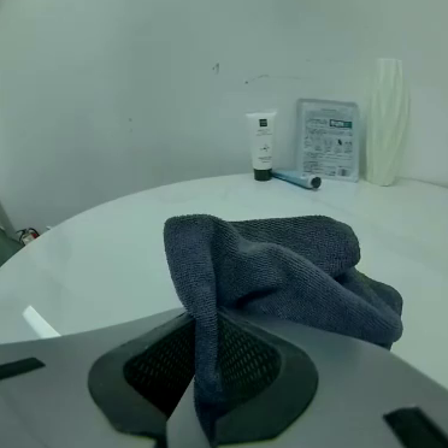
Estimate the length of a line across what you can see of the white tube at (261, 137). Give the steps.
Physical size ≈ 10.9 cm
Opposite edges: (261, 113), (261, 180)
Size in the image = 180 - 113 = 67 px
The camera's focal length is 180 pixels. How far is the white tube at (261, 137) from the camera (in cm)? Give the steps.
Distance from the camera = focal length × physical size / size in the image = 180 × 10.9 / 67 = 29.3 cm
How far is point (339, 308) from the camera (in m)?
0.091
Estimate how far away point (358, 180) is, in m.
0.262
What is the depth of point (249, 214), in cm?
22.2
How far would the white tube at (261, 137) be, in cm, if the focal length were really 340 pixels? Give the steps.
Distance from the camera = focal length × physical size / size in the image = 340 × 10.9 / 67 = 55.3 cm
